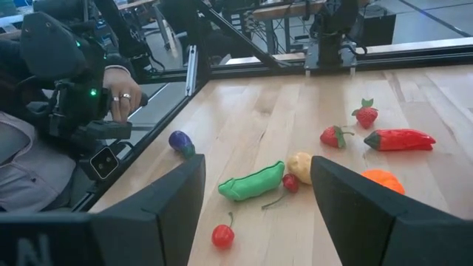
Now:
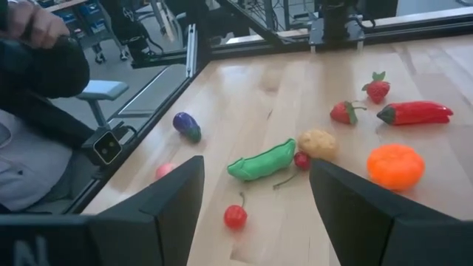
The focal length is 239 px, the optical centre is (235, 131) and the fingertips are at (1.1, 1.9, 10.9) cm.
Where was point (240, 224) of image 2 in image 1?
[227, 244]
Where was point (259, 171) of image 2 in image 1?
[249, 191]
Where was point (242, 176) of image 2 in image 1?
[231, 196]
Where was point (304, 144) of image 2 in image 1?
[293, 166]
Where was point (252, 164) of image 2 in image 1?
[242, 184]
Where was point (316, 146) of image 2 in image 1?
[303, 169]
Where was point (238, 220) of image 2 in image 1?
[225, 240]
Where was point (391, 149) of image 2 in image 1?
[374, 174]
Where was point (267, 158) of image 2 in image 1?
[256, 179]
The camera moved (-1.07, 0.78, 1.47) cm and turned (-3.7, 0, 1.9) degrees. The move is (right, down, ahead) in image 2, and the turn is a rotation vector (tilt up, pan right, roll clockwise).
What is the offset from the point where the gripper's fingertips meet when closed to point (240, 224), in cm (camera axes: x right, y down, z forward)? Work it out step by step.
In image 1: (227, 244)
Lens distortion: small
Corrected for the turn = (227, 244) rotated by (3.7, 0, -1.9) degrees = (231, 226)
Shift in x = 231 - 240 = -9 px, too small to triangulate
Depth by eye: about 25.8 cm
Right of the camera = (x - centre x) * depth / focal length = (240 - 235) * 25.8 / 239 = 0.5 cm
Down from the camera = (y - centre y) * depth / focal length = (224 - 131) * 25.8 / 239 = 10.0 cm
From the fingertips = (right, down, depth) - fingertips = (0.5, 10.0, 25.8) - (1.1, 1.9, 10.9) = (-0.6, 8.1, 14.9) cm
Between the fingers? no
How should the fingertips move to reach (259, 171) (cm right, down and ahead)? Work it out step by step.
In image 1: (249, 191)
Lens distortion: small
Corrected for the turn = (249, 191) rotated by (3.7, 0, -1.9) degrees = (251, 174)
Shift in x = 251 - 259 = -8 px, too small to triangulate
Depth by eye: about 30.1 cm
Right of the camera = (x - centre x) * depth / focal length = (259 - 235) * 30.1 / 239 = 3.0 cm
Down from the camera = (y - centre y) * depth / focal length = (171 - 131) * 30.1 / 239 = 5.0 cm
From the fingertips = (right, down, depth) - fingertips = (3.0, 5.0, 30.1) - (1.1, 1.9, 10.9) = (1.9, 3.1, 19.2) cm
Between the fingers? no
